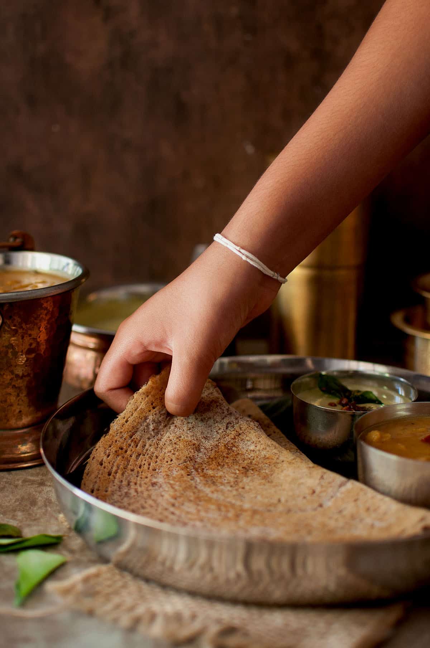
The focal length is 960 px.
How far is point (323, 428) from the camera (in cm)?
62.6
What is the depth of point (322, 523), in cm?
52.0
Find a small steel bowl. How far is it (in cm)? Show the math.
Location: (337, 420)
Opposite edges: (294, 426), (404, 379)
Size in the image = sqrt((404 - 294)^2 + (426 - 379)^2) = 120 px
Real size: about 7.9 cm
Distance = focal length * real size / size in the image = 960 * 7.9 / 120 = 63.2 cm
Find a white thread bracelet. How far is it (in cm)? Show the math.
Location: (248, 258)
Opposite edges: (215, 235), (285, 282)
Size in the image = sqrt((285 - 215)^2 + (282 - 235)^2) = 84 px
Real size: about 5.2 cm
Distance = focal length * real size / size in the image = 960 * 5.2 / 84 = 59.4 cm
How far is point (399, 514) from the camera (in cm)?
51.4
